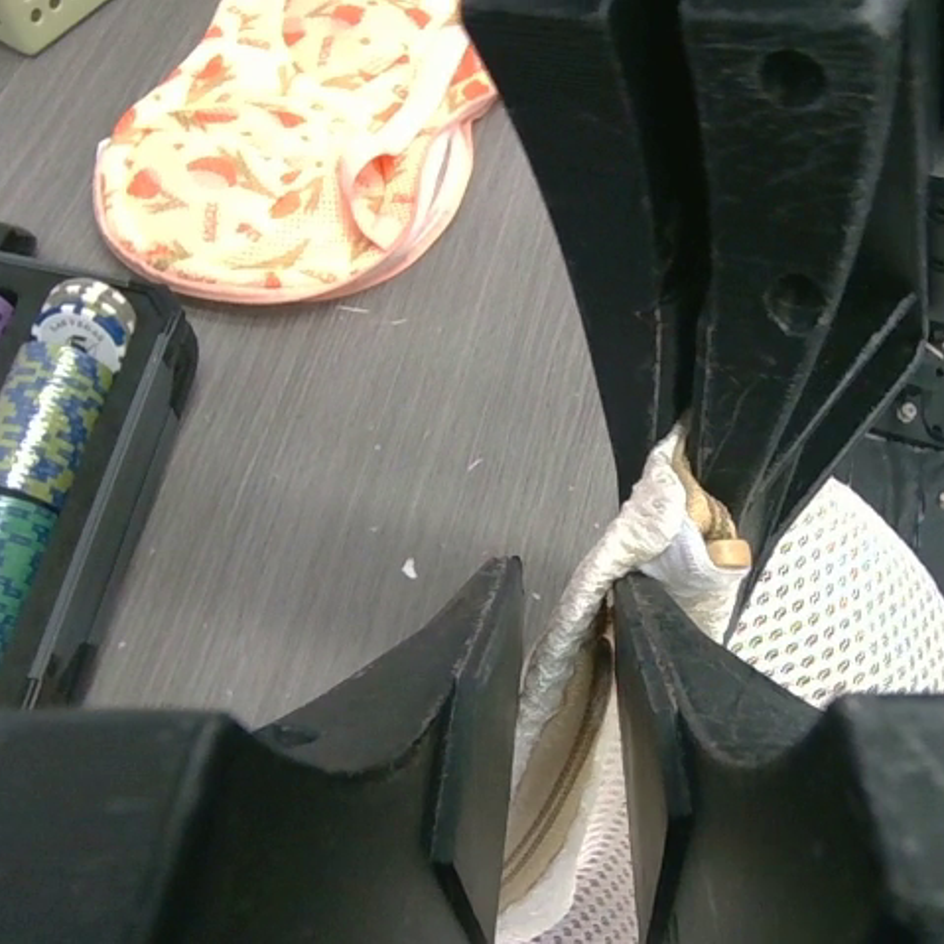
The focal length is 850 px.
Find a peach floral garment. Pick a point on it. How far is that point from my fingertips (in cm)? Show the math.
Where the fingertips would meet: at (568, 578), depth ≈ 14.9 cm
Peach floral garment: at (284, 164), depth ≈ 45.9 cm
Ahead = object depth - fingertip depth = 45.9 - 14.9 = 31.0 cm
Right of the fingertips ≈ -15.9 cm
Down from the fingertips ≈ -18.7 cm
Distance = sqrt(ahead^2 + right^2 + down^2) = sqrt(31.0^2 + (-15.9)^2 + (-18.7)^2) = 39.5 cm
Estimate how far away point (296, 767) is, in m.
0.041
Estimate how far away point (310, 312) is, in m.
0.466
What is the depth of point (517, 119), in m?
0.113
